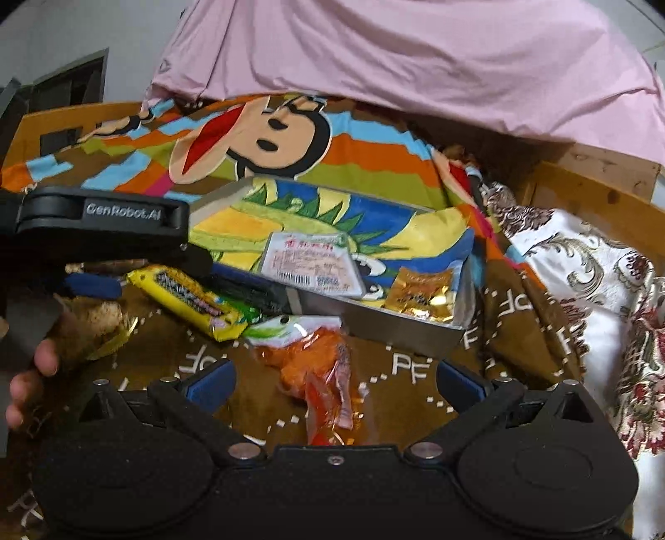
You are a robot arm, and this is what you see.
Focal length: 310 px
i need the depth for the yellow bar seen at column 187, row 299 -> About 218 millimeters.
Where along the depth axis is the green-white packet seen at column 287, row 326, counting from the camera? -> About 235 millimeters.
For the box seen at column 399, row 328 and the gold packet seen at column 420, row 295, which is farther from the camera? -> The gold packet.
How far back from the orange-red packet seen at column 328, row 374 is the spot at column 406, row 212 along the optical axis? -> About 253 millimeters.
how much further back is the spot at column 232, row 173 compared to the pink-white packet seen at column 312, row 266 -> About 184 millimeters.
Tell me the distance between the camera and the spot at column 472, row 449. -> About 53 millimeters.
